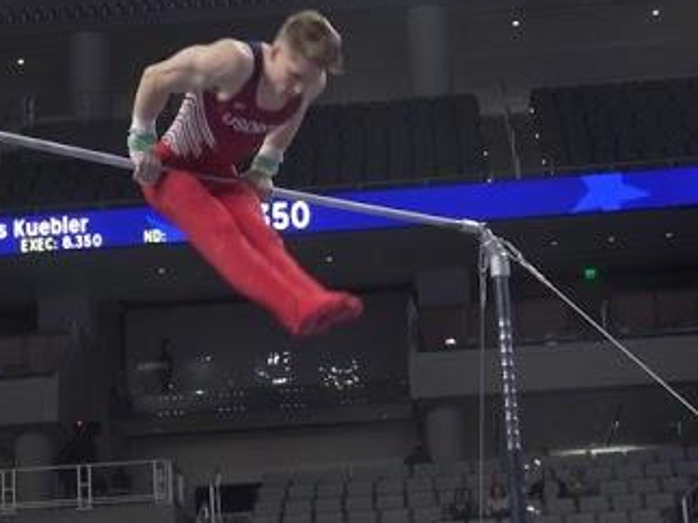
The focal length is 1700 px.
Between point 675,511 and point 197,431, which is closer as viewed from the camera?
point 675,511

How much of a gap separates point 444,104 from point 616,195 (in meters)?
2.97

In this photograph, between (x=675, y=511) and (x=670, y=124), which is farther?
(x=670, y=124)

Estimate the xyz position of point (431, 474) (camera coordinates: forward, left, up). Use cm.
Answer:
(2139, -103, -266)

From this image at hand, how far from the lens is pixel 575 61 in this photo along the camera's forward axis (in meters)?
26.8

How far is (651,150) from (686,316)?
230 centimetres

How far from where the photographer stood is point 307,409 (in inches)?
999

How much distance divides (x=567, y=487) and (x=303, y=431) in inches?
272

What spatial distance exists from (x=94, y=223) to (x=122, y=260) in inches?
53.9

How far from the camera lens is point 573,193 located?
2180cm

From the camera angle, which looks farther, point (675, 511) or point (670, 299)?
point (670, 299)

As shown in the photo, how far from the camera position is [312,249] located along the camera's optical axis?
2285 cm

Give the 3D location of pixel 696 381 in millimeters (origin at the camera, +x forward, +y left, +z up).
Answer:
(23059, -4684, -1612)

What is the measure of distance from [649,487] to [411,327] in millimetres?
4648

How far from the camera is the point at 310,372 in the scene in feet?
84.2

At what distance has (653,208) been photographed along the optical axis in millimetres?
21925

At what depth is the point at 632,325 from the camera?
22951 millimetres

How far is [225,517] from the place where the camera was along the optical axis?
2125 cm

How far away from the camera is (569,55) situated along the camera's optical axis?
87.7ft

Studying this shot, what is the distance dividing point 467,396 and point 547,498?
3949 mm

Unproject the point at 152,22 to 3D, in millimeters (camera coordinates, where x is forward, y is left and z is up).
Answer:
(24602, 2864, 3476)
